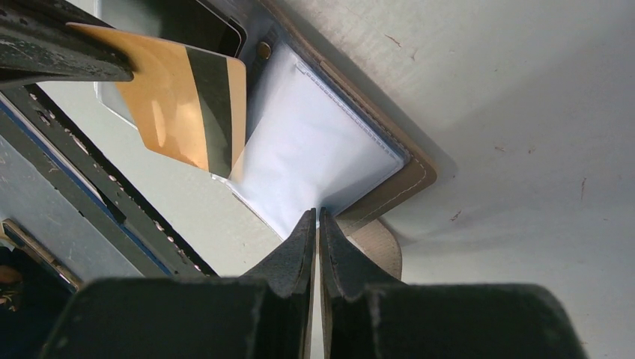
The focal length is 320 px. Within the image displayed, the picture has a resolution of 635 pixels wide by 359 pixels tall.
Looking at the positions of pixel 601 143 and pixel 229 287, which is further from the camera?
pixel 601 143

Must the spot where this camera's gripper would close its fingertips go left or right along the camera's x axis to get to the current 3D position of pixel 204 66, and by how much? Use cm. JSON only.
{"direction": "left", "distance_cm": 3.7}

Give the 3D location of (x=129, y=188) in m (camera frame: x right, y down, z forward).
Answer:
(-0.152, 0.007, 0.256)

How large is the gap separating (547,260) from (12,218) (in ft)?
2.33

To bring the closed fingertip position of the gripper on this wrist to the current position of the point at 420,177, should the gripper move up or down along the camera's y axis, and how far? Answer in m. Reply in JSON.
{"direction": "up", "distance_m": 0.018}

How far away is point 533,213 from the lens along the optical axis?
111mm

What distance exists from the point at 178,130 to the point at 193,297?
0.414 ft

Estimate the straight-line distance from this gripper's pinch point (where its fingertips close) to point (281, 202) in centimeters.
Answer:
2.2

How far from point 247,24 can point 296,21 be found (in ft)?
0.06

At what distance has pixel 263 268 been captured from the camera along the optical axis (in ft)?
0.27

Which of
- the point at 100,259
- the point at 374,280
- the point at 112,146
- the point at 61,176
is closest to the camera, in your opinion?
the point at 374,280

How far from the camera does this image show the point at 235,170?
6.34 inches

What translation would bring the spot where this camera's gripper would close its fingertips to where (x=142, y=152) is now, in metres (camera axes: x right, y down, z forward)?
(-0.117, -0.035, 0.066)

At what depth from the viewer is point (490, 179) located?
112mm

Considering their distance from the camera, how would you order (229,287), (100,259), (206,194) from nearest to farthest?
1. (229,287)
2. (206,194)
3. (100,259)

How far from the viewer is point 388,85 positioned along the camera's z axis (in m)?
0.11

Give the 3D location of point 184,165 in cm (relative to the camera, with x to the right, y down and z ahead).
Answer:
(-8.4, -0.9, 19.9)

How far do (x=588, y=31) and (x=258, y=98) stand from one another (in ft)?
0.34

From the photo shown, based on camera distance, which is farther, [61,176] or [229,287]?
[61,176]

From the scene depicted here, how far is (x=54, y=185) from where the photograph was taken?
0.32 metres

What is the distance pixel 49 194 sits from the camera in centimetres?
35.0

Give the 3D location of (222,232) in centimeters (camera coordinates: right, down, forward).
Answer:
(-6.9, 3.7, 22.6)

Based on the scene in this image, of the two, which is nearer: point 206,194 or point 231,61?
point 231,61

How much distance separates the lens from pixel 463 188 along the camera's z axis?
0.12 meters

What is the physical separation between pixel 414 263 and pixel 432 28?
10.3 centimetres

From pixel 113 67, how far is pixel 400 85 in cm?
9.6

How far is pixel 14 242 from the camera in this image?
1.845ft
